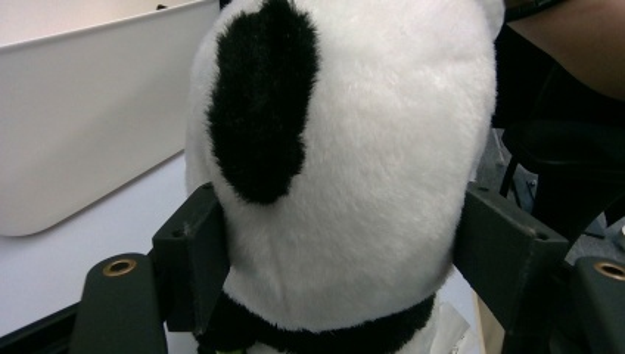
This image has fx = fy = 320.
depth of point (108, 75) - 9 in.
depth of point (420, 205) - 4 in.
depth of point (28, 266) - 10 in.
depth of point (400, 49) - 4 in.
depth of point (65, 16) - 15 in.
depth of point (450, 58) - 4 in.
